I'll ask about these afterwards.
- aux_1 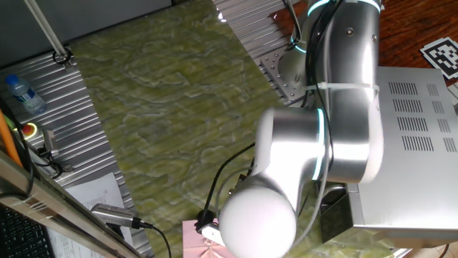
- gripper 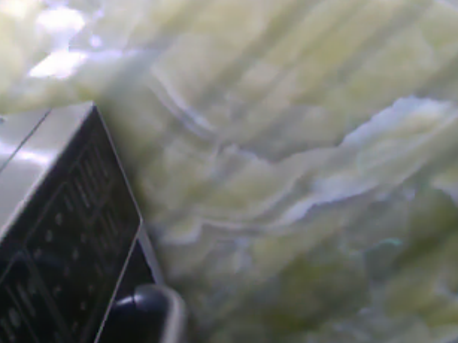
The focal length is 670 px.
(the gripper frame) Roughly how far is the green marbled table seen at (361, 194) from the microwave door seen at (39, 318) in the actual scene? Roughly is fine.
0.21 meters.
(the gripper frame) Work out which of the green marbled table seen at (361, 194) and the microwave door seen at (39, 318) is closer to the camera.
The microwave door.
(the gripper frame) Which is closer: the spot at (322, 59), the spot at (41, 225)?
The spot at (41, 225).
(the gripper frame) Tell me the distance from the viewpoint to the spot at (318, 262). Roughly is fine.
0.43 meters.
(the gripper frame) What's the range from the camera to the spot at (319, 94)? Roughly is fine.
0.38 meters.
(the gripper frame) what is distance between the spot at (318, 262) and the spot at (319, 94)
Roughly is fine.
0.11 meters.
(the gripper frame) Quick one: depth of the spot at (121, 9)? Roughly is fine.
0.37 meters.
